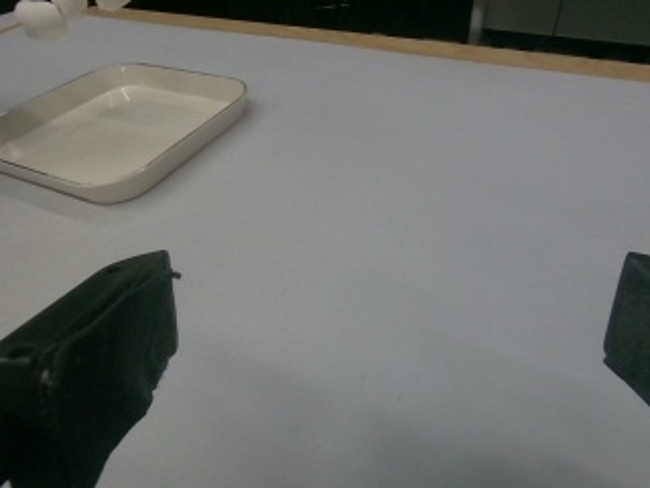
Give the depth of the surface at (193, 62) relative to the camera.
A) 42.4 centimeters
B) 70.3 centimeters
A) 42.4 centimeters
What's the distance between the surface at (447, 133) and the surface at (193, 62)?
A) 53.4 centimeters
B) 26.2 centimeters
B) 26.2 centimeters
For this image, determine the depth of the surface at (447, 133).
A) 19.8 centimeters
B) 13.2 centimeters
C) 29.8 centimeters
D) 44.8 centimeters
C) 29.8 centimeters
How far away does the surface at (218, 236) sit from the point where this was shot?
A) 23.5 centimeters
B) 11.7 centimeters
A) 23.5 centimeters
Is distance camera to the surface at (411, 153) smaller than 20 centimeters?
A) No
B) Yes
A) No
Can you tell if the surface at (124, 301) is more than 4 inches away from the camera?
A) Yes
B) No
B) No
